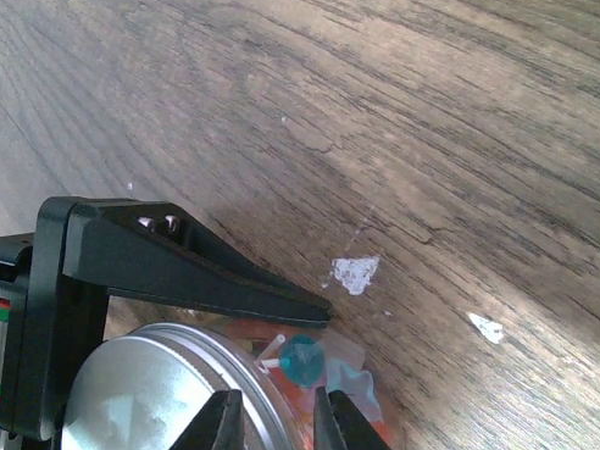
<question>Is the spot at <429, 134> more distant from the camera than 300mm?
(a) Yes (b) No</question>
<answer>b</answer>
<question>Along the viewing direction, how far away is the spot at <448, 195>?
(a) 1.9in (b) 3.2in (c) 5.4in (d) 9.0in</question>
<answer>c</answer>
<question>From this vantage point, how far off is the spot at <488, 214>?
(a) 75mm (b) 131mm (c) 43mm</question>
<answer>b</answer>
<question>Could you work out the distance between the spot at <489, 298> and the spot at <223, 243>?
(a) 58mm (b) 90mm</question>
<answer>b</answer>
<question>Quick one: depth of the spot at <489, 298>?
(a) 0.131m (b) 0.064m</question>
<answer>a</answer>
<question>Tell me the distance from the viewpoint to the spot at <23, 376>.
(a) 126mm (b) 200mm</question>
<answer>a</answer>
